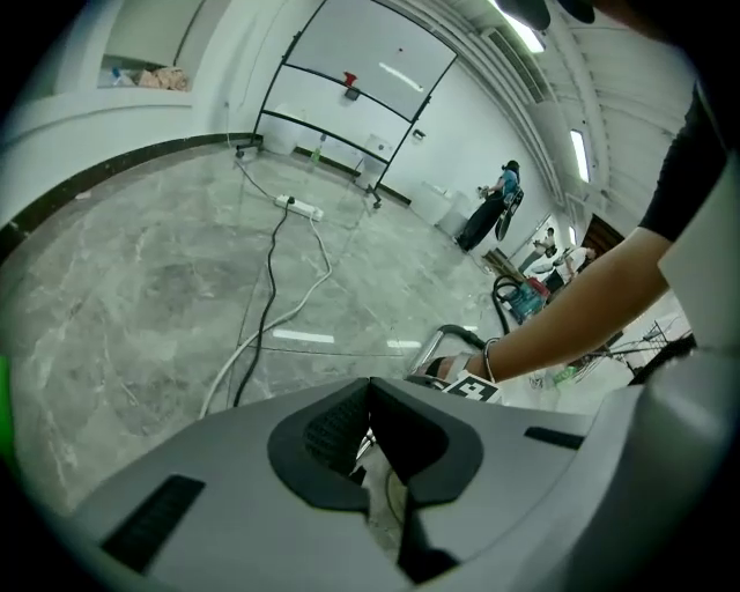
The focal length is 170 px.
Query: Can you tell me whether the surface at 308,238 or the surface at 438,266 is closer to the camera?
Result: The surface at 308,238.
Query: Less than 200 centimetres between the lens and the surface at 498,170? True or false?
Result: False.
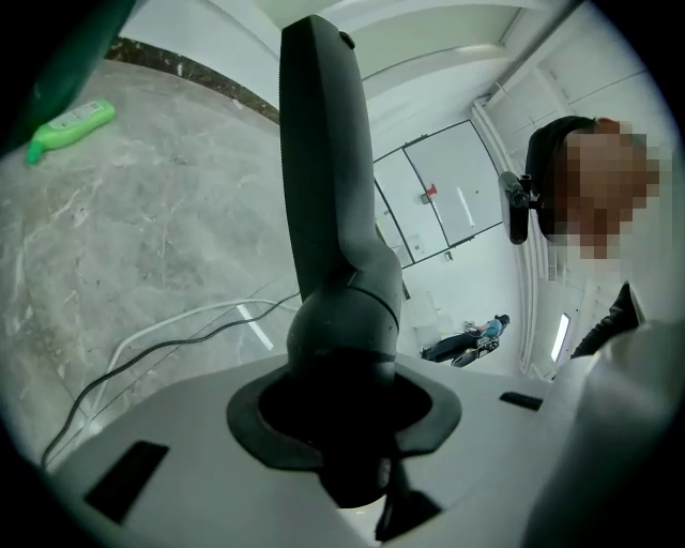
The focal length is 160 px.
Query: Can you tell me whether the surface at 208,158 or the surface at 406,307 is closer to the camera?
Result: The surface at 208,158.
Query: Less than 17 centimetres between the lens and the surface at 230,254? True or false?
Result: False.
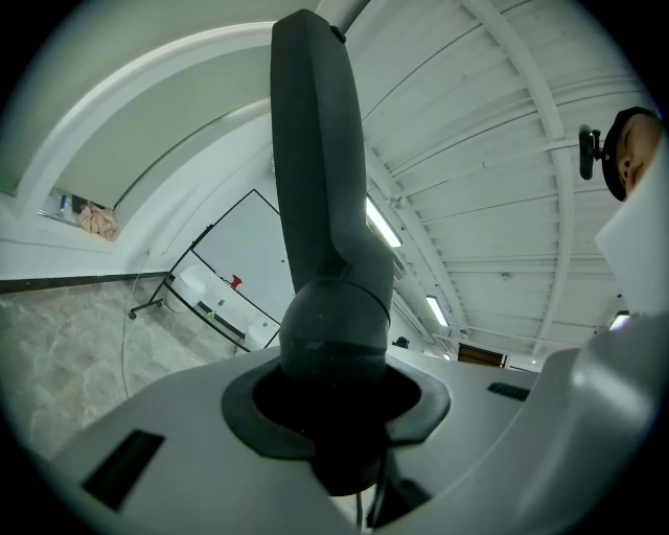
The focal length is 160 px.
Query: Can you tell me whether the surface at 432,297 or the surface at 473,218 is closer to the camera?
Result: The surface at 473,218.
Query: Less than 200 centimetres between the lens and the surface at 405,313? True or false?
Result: False.
